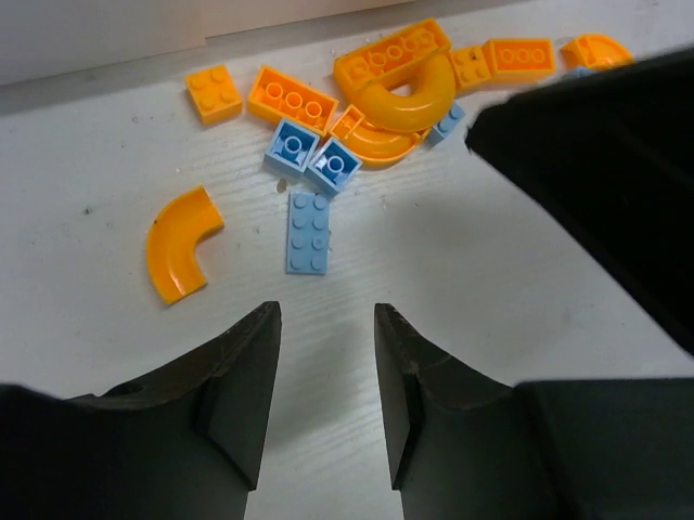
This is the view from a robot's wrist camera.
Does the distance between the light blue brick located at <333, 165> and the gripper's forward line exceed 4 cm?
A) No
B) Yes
A
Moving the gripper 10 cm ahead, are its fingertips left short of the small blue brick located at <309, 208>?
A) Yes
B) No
B
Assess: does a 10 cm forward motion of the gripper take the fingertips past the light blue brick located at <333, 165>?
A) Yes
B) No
A
